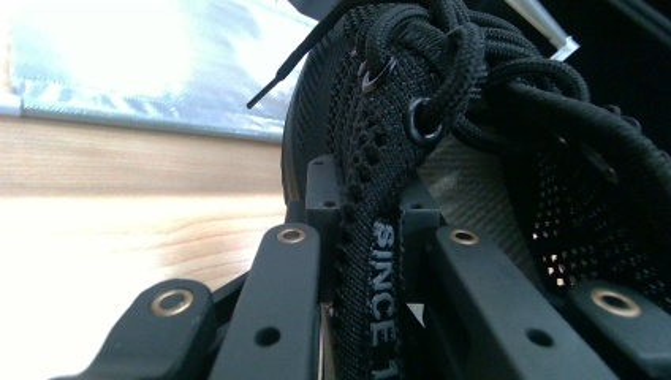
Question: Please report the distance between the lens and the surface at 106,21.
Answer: 26.9 centimetres.

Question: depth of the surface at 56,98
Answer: 20.2 centimetres.

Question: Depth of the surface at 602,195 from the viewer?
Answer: 9.3 centimetres.

